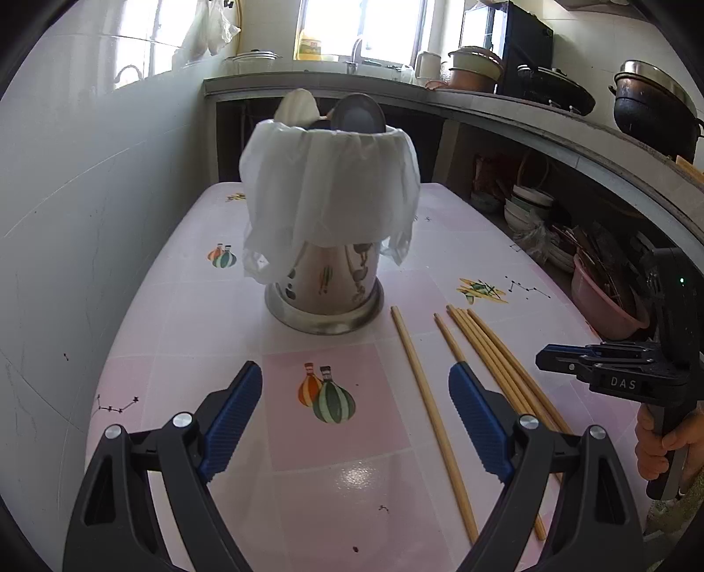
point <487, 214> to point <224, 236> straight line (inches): 33.3
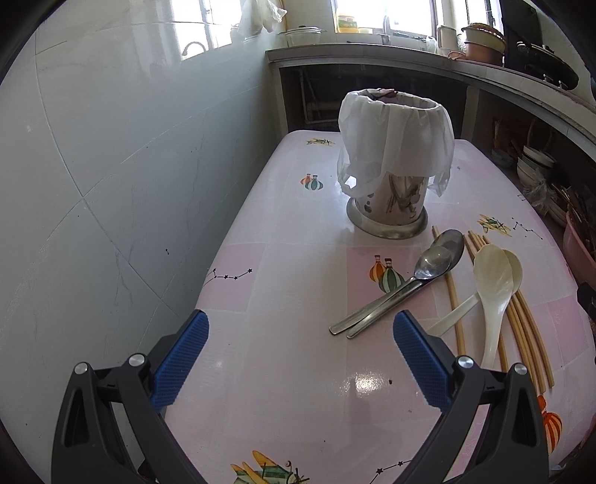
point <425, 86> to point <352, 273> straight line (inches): 57.1
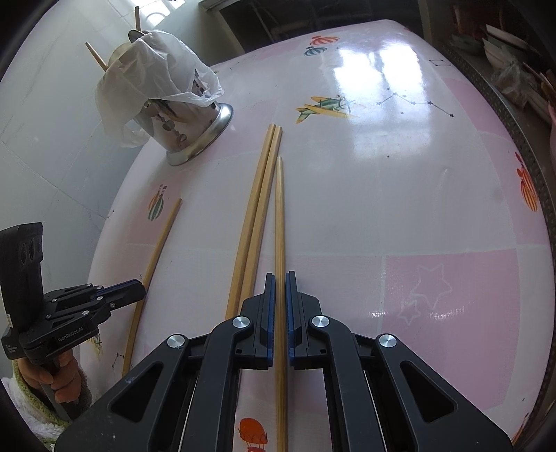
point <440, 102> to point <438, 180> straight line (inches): 4.0
